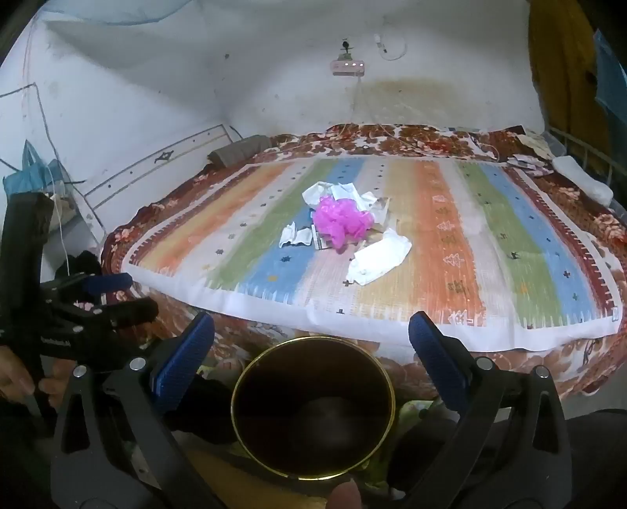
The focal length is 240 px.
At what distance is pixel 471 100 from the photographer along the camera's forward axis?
0.916 meters

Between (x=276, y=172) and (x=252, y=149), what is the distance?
486mm

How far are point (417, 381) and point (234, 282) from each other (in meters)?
0.404

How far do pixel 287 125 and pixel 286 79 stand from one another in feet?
1.063

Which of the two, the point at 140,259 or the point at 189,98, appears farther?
the point at 189,98

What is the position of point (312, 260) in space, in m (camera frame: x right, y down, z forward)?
(0.003, 0.025, 0.475)

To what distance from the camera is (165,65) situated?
980 mm

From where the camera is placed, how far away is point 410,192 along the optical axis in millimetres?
661

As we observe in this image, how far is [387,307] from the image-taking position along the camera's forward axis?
1.156 feet

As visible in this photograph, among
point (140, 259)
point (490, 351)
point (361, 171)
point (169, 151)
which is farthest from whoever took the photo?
point (169, 151)

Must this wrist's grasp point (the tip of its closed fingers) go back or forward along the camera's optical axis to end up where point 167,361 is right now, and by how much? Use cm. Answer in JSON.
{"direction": "back", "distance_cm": 5.5}

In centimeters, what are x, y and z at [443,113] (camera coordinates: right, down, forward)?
(73.8, -74.7, 103.9)

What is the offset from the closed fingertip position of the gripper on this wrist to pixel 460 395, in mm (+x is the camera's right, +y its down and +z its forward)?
(53, 17, -67)

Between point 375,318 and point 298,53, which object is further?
point 298,53

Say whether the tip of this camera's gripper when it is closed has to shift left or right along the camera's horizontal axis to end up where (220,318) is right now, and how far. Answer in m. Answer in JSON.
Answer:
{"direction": "left", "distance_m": 0.197}

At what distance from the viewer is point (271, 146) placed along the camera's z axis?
1.384 metres

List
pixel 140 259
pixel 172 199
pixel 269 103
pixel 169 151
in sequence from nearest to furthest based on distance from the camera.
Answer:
pixel 140 259 < pixel 172 199 < pixel 169 151 < pixel 269 103

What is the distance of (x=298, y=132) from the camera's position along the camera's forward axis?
1.453 meters

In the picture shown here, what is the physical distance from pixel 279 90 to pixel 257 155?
479 mm

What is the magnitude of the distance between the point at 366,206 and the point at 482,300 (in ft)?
1.122

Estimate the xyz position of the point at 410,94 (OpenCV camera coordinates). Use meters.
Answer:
(0.548, -0.849, 1.057)

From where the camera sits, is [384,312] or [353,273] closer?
[384,312]

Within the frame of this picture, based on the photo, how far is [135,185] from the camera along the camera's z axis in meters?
0.978

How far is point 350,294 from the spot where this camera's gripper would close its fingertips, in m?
0.266

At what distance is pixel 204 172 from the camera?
126.1 cm

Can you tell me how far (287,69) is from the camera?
119.9 centimetres

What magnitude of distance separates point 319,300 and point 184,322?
458 millimetres
